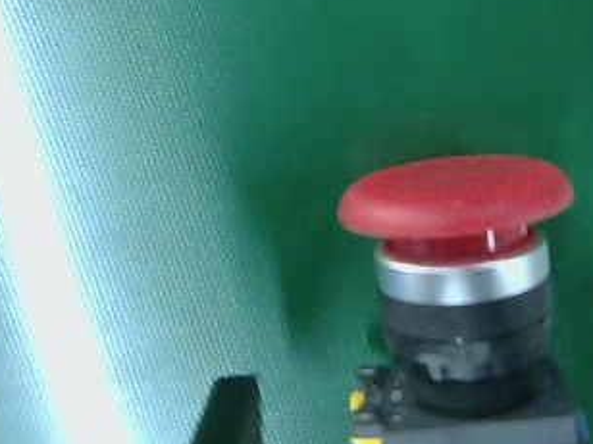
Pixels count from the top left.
In this image, the depth of the red button is roughly 0.147 m.
The estimated length of the red button is 0.039 m.
